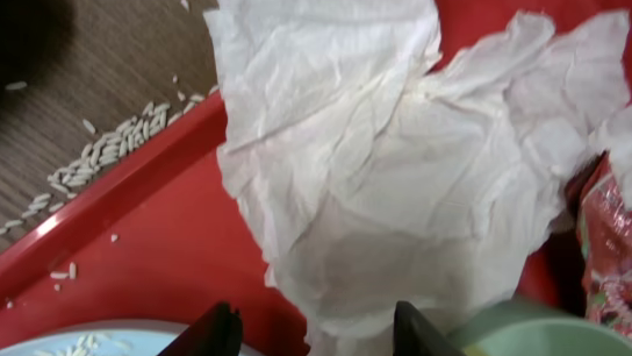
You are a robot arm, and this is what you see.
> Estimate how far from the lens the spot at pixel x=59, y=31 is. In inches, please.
4.9 in
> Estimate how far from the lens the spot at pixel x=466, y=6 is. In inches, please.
5.5 in
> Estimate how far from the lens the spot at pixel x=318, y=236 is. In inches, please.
4.4 in
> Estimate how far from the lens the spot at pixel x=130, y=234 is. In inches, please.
5.6 in
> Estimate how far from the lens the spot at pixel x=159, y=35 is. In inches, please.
5.1 in
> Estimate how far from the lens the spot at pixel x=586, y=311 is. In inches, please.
6.8 in
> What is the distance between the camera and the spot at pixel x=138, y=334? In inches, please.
5.1 in
